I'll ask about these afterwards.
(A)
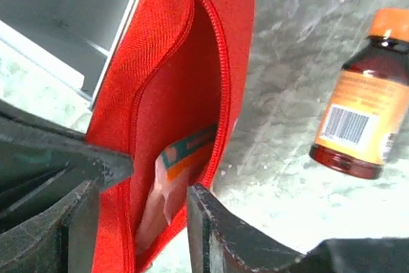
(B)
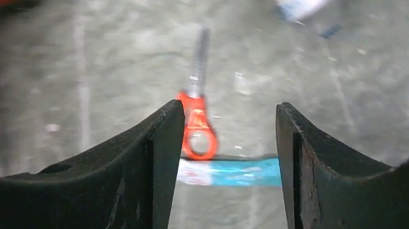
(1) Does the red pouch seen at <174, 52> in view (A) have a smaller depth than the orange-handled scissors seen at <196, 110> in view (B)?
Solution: yes
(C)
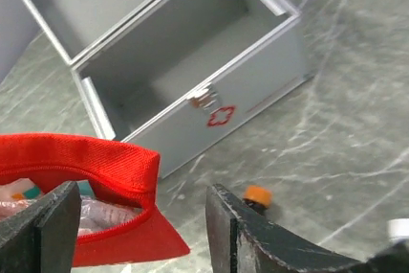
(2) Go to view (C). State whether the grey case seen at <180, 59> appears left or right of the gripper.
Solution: right
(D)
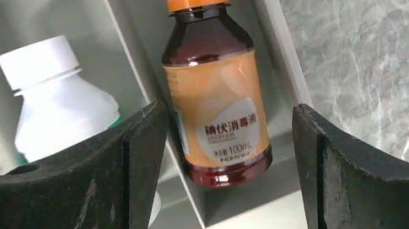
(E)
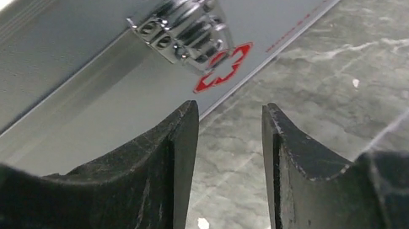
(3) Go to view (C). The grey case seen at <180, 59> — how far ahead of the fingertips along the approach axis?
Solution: 38.1 centimetres
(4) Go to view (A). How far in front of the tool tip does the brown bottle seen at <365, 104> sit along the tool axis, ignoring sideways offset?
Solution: 7.5 centimetres
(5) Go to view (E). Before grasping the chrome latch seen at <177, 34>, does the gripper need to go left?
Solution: yes
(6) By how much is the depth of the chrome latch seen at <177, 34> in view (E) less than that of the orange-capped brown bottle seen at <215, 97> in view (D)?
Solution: 3.4 centimetres
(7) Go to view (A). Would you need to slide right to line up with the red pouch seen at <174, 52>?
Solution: yes
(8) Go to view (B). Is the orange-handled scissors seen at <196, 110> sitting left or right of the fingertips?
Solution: left
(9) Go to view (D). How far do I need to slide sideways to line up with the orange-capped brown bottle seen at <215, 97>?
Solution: 0.9 centimetres to the left
